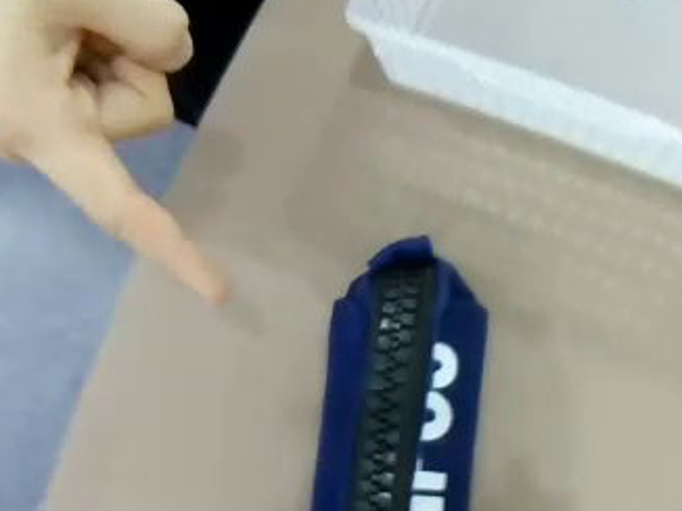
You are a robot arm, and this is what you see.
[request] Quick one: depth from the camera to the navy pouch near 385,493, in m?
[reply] 0.267 m
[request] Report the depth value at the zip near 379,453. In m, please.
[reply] 0.272 m
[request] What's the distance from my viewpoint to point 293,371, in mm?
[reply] 383 mm
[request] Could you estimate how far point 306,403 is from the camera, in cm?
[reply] 37.8 cm
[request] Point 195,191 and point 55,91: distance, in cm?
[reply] 17.0 cm
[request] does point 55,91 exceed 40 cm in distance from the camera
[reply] nope
